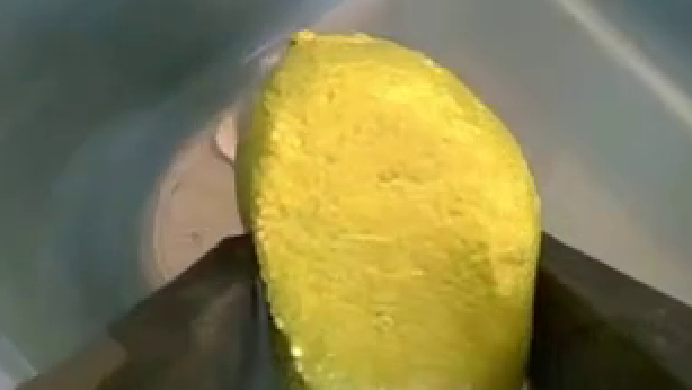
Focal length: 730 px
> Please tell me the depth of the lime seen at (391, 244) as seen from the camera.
9.3 cm
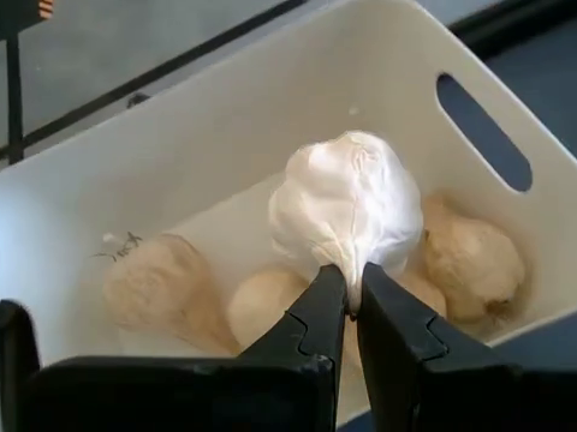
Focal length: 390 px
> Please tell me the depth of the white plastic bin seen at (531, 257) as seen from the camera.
13.2 cm
